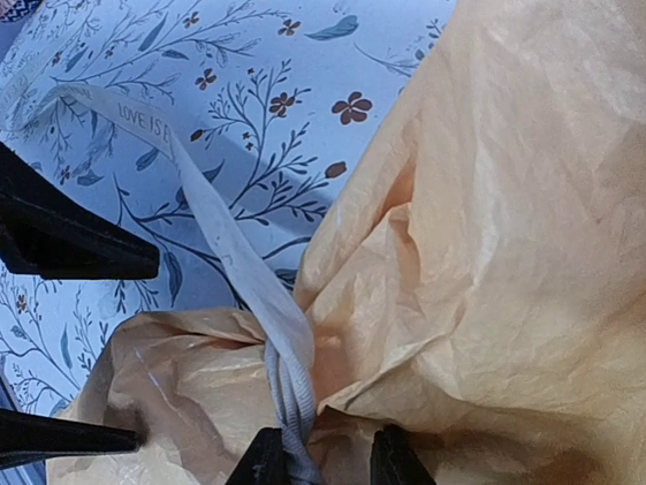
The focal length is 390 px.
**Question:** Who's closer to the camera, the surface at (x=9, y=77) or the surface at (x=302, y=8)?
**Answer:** surface at (x=302, y=8)

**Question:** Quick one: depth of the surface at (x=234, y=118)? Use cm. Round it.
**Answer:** 19

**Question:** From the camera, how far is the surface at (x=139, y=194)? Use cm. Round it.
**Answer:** 20

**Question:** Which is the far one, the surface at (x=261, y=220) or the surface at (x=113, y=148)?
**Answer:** surface at (x=113, y=148)

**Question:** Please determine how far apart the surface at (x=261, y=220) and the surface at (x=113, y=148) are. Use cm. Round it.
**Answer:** 13

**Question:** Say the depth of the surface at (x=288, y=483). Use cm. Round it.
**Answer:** 7

